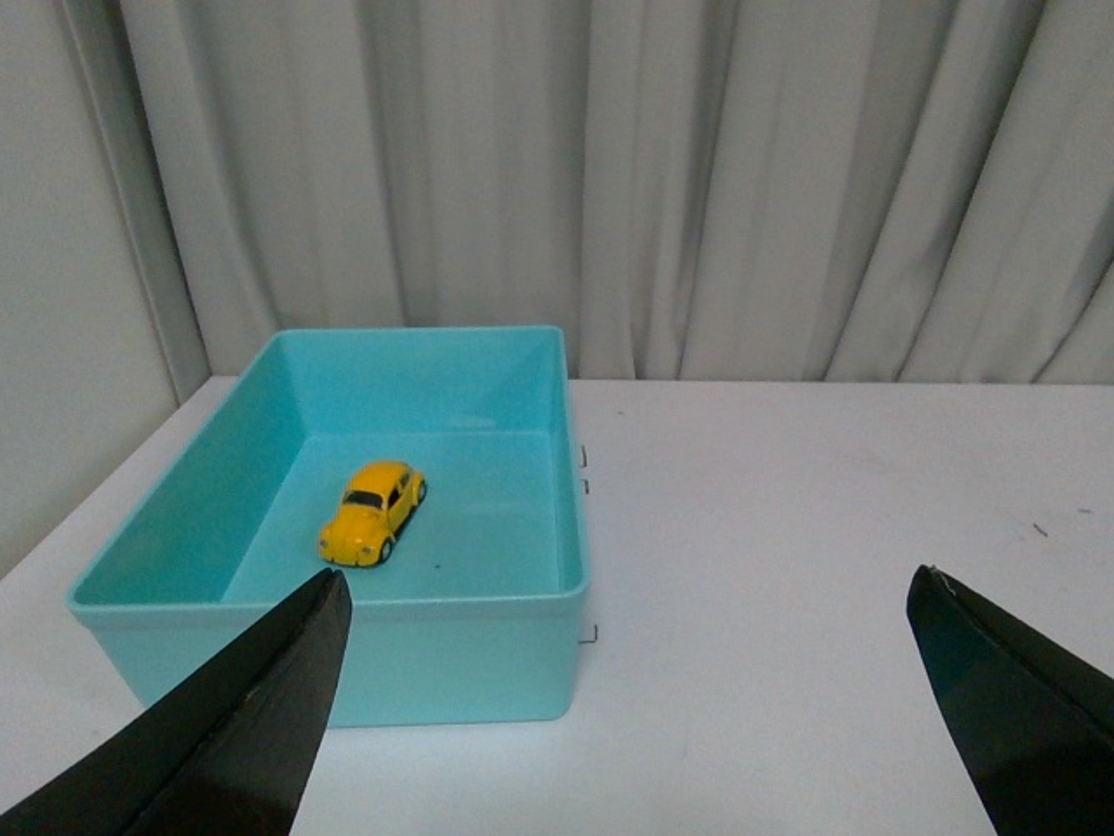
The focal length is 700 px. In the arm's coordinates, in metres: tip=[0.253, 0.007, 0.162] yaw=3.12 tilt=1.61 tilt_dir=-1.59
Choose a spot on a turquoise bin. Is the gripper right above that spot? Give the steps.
Turquoise bin: pixel (524, 653)
Where the gripper would land: below the picture
Offset right in the picture ≈ -0.022 m
Offset up in the picture ≈ 0.165 m
Picture right, in the arm's axes = (cos(yaw), sin(yaw)) = (cos(3.12), sin(3.12)) = (-1.000, 0.022)
Picture up, in the arm's axes = (-sin(yaw), cos(yaw)) = (-0.022, -1.000)
Move = offset right × picture right + offset up × picture up = -0.022 × (-1.000, 0.022) + 0.165 × (-0.022, -1.000) = (0.018, -0.165) m
New position = tip + move = (0.253, 0.007) + (0.018, -0.165) = (0.271, -0.158) m
Distance to move = √(0.018² + (-0.165)²) = 0.166 m
Lined up (within 0.02 m)? 0.166 ≥ 0.02, so no
